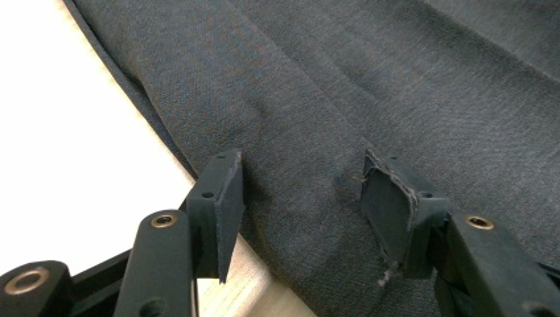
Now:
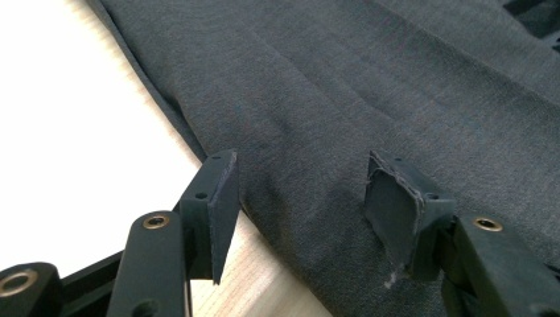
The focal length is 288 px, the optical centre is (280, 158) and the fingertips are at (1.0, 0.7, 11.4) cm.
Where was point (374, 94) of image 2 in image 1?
[358, 70]
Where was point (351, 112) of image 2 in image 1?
[334, 93]
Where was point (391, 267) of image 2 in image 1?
[385, 264]
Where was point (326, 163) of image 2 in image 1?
[307, 150]
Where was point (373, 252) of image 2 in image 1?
[366, 249]
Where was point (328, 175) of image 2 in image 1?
[308, 163]
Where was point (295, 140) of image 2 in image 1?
[273, 126]
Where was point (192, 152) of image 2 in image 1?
[159, 139]
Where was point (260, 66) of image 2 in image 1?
[235, 41]
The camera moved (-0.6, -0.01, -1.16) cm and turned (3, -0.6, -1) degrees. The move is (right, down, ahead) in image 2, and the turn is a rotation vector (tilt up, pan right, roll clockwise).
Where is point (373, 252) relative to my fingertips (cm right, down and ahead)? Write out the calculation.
In image 1: (366, 249)
Lens distortion: small, but the shift is too small to rely on once the turn is undone
Depth by eye ≈ 9.8 cm
Right of the camera = (x - centre x) × depth / focal length = (373 - 280) × 9.8 / 288 = 3.2 cm
Down from the camera = (y - centre y) × depth / focal length = (252 - 158) × 9.8 / 288 = 3.2 cm
From the fingertips = (right, down, depth) - fingertips = (3.2, 3.2, 9.8) - (1.0, 0.7, 11.4) = (2.2, 2.5, -1.6) cm
Between the fingers? no
